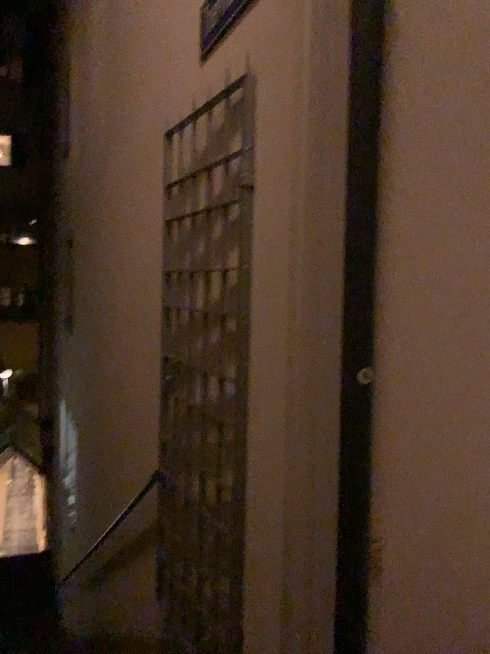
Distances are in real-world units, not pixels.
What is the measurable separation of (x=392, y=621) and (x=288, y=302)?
3.65ft

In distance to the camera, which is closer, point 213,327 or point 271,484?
point 271,484

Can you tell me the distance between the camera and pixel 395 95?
1746 mm

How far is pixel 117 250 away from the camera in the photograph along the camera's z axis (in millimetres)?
3954

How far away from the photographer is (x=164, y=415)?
2729 millimetres

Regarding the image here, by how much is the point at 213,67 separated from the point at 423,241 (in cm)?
98

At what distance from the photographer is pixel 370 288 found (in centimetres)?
167

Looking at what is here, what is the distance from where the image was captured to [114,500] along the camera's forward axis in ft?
13.1

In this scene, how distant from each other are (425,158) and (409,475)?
1018 mm

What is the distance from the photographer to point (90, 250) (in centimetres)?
449

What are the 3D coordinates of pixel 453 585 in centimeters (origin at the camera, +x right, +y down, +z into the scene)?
(74, 92, 209)

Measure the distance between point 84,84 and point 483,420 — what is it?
4.33 meters

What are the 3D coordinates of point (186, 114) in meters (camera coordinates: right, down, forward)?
(-0.24, -0.86, 2.36)

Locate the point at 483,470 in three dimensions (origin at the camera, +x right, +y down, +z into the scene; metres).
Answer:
(0.89, 0.53, 2.18)

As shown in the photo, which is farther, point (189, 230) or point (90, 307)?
point (90, 307)

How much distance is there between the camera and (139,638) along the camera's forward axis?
3.11m

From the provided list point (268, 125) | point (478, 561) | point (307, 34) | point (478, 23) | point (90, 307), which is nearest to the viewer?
point (307, 34)

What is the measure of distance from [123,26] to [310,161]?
9.98ft

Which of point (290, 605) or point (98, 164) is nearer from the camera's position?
point (290, 605)

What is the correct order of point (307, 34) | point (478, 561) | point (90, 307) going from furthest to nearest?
point (90, 307), point (478, 561), point (307, 34)

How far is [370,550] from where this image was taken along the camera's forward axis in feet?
5.86

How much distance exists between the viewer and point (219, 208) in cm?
204

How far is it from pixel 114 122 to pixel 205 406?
8.74ft
